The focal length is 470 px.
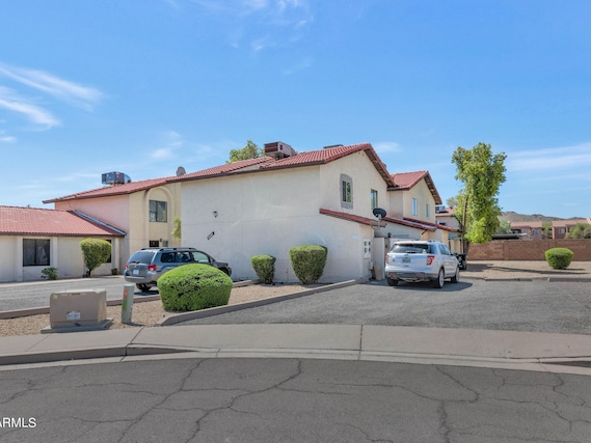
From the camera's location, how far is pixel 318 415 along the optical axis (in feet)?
16.3

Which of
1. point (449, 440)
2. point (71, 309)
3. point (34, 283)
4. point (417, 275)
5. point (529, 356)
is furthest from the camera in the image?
point (34, 283)

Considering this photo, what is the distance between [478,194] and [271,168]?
1857 cm

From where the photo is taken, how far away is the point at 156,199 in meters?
33.5

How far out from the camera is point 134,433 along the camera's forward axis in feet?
14.9

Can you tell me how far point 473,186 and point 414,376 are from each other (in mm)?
29436

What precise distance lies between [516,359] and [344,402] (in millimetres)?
3492

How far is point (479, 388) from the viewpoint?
19.4 ft

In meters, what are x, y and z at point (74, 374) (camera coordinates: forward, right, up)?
(6.83, -3.20, -2.21)

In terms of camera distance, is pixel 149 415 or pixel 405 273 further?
pixel 405 273

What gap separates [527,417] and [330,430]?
210 cm

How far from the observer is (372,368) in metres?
6.82

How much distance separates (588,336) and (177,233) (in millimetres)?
28348

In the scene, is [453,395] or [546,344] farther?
[546,344]

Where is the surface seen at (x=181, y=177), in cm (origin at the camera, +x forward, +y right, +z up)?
(2456, -594, 227)

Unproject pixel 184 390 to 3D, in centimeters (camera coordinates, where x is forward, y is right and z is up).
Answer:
(588, -138, -211)

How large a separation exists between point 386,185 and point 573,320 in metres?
20.0

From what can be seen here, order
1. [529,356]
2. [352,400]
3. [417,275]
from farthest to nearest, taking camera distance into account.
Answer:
[417,275], [529,356], [352,400]

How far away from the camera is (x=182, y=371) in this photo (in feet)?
22.2

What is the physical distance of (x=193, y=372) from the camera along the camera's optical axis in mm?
6710

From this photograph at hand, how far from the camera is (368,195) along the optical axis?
25779 millimetres

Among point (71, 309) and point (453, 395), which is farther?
point (71, 309)

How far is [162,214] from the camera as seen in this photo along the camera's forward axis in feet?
112
